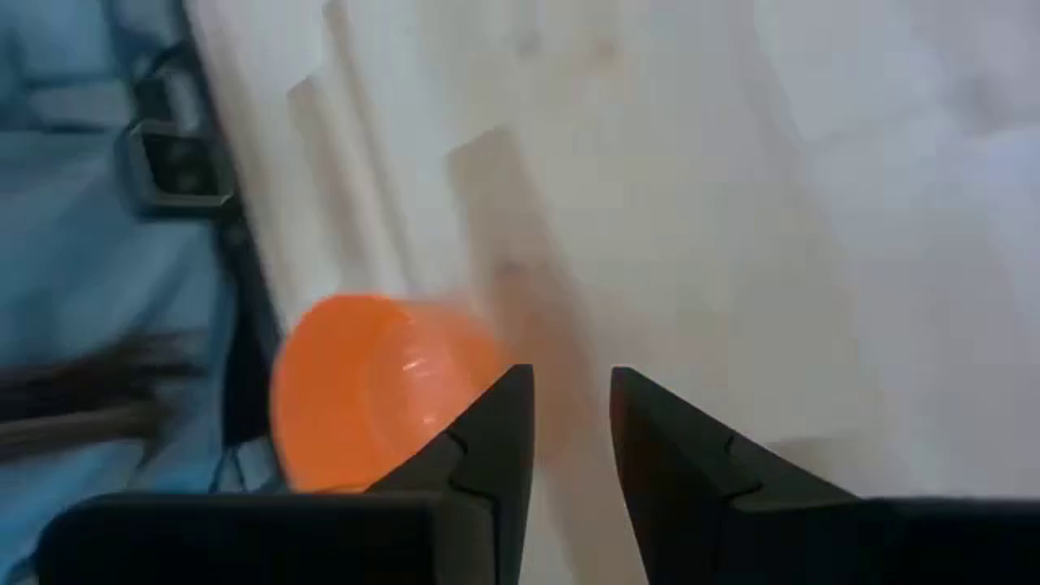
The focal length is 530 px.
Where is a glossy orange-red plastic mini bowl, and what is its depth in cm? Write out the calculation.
Location: (387, 364)
Edges: (279, 454), (448, 307)
Apparent size = sqrt((448 - 279)**2 + (454 - 307)**2) = 224 px
Real size ~ 10.8 cm
Depth = focal length * real size / apparent size = 530 * 10.8 / 224 = 25.6 cm
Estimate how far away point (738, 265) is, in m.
0.19
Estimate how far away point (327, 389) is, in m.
0.27
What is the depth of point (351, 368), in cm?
27.0
